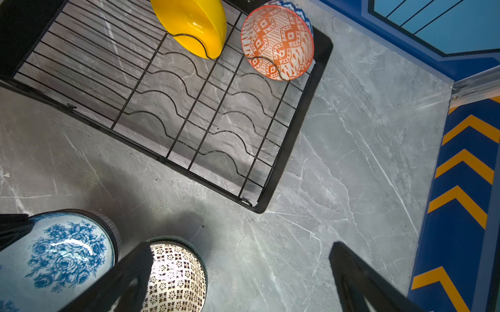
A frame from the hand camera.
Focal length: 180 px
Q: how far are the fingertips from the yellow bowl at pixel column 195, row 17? Around 320 mm
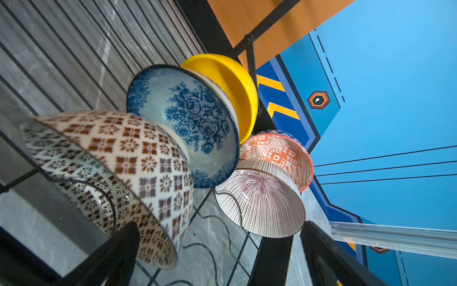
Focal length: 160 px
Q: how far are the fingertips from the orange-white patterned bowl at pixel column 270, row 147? Around 217 mm
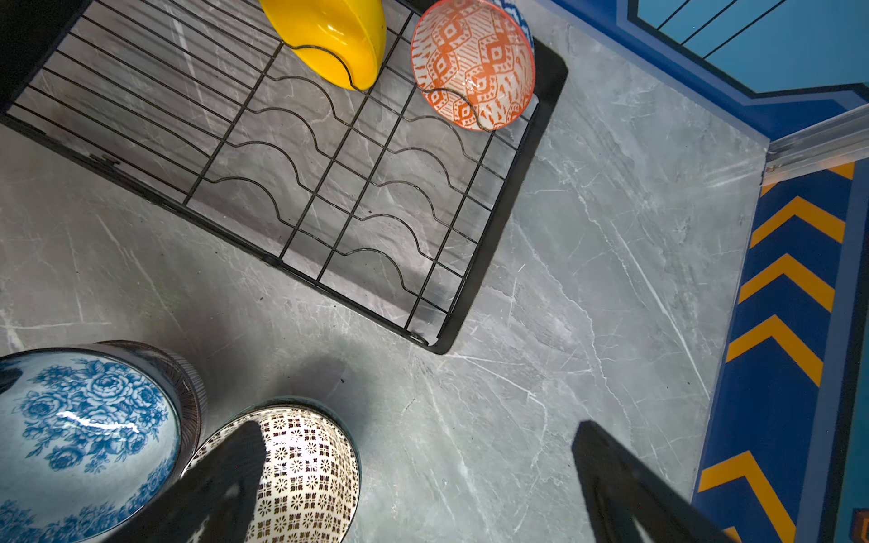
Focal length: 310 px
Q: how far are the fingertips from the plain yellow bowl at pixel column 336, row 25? Around 331 mm
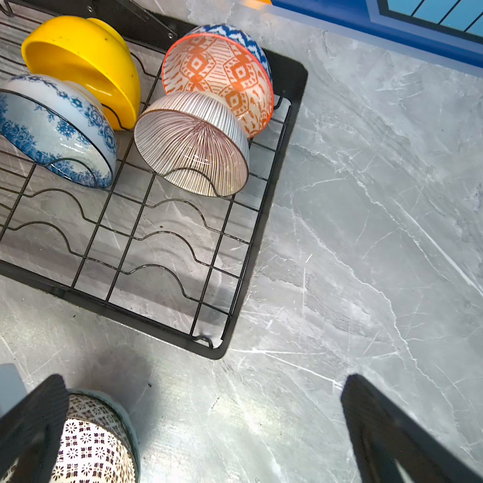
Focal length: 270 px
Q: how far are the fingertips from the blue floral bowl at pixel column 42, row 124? Around 302 mm
